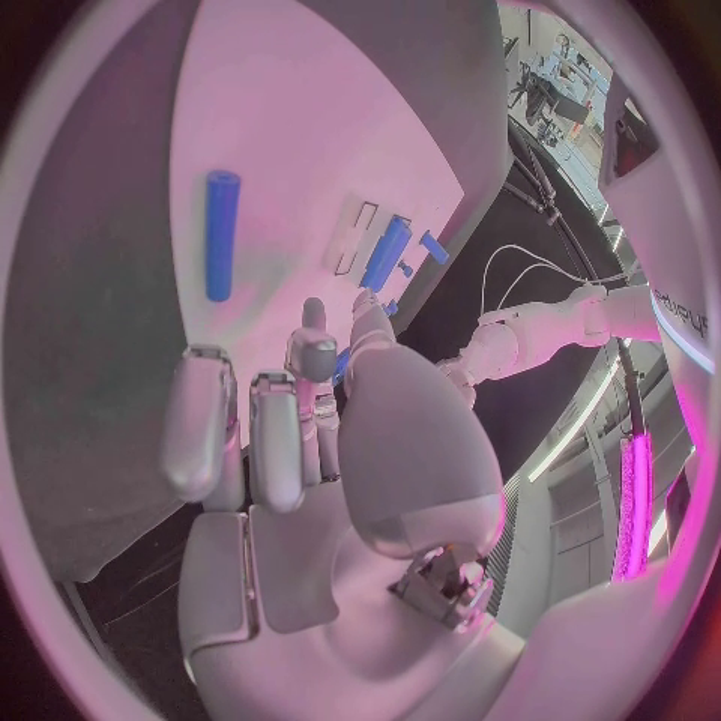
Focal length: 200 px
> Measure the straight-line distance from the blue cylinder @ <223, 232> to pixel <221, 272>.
Approximately 1.7cm
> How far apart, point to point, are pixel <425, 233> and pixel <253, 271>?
Approximately 23.6cm
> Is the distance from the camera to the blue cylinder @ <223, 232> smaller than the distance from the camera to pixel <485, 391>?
Yes
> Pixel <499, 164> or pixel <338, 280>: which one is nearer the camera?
Pixel <338, 280>
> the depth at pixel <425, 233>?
Approximately 25.3cm
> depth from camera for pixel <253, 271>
Approximately 11.2cm
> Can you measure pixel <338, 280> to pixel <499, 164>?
Approximately 48.7cm
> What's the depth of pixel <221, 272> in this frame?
Approximately 8.0cm
